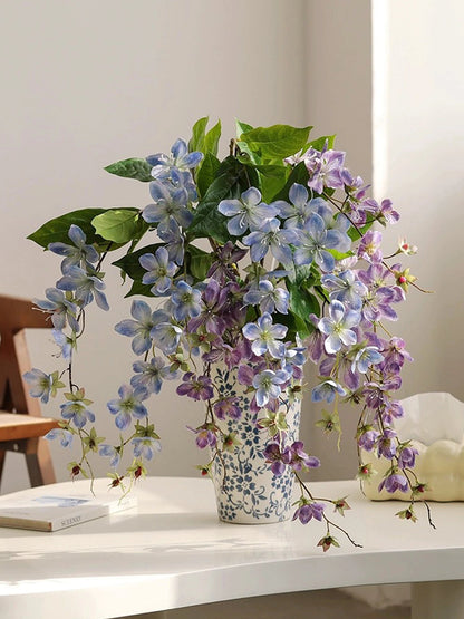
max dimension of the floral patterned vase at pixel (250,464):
0.21 m
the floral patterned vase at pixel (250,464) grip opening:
0.12 m
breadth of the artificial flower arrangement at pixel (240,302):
0.49 m
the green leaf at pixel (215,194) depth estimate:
1.82 m
